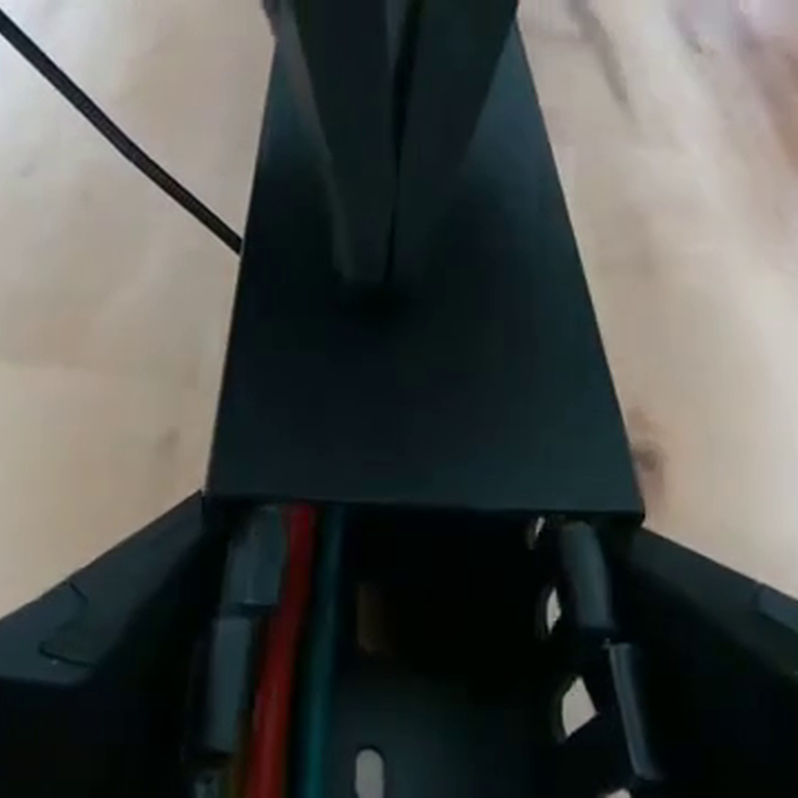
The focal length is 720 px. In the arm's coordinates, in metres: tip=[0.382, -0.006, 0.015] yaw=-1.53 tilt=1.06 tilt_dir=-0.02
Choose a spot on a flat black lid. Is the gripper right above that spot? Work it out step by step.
Flat black lid: at (413, 353)
Where the gripper would land: (397, 530)
Offset right in the image ≈ -0.002 m
Offset up in the image ≈ 0.012 m
Image right, in the arm's axes = (cos(yaw), sin(yaw)) = (cos(-1.53), sin(-1.53)) = (0.041, -0.999)
Image up, in the arm's axes = (-sin(yaw), cos(yaw)) = (0.999, 0.041)
Move = offset right × image right + offset up × image up = -0.002 × (0.041, -0.999) + 0.012 × (0.999, 0.041) = (0.012, 0.002) m
New position = tip + move = (0.382, -0.006) + (0.012, 0.002) = (0.394, -0.004) m
Length of the move = √(0.012² + 0.002²) = 0.012 m
Lined up (within 0.02 m)? 0.012 < 0.02, so yes
